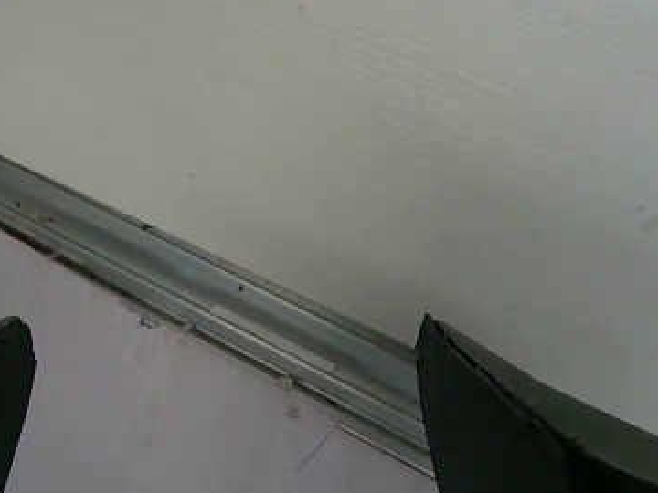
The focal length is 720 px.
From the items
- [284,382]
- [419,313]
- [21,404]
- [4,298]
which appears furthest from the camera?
[4,298]

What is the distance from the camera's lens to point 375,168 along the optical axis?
0.339 meters

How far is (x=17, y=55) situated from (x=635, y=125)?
309 mm

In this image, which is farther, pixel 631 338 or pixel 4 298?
pixel 4 298

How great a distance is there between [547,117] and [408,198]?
0.069 metres

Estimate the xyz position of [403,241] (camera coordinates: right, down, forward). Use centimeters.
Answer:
(3.4, -0.2, 34.6)

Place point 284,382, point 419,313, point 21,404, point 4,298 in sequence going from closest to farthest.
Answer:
1. point 21,404
2. point 419,313
3. point 284,382
4. point 4,298

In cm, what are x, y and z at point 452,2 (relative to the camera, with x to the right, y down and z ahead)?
(5.1, -10.3, 30.8)

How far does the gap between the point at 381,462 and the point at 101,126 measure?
233 mm

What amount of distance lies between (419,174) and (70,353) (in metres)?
0.241

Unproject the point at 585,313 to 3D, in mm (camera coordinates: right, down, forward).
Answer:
(114, 30, 331)

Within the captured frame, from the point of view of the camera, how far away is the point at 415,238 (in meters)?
0.344

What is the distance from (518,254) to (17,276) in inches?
11.37

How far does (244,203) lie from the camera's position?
0.365 metres

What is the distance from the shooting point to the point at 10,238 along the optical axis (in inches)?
16.24

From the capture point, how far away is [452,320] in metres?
0.351

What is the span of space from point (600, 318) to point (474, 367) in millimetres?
236

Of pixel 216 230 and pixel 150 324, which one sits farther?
pixel 150 324

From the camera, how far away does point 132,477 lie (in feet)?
1.448

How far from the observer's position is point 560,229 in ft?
1.060

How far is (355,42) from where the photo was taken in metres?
0.325

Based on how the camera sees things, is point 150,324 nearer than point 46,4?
No

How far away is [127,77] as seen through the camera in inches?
14.28
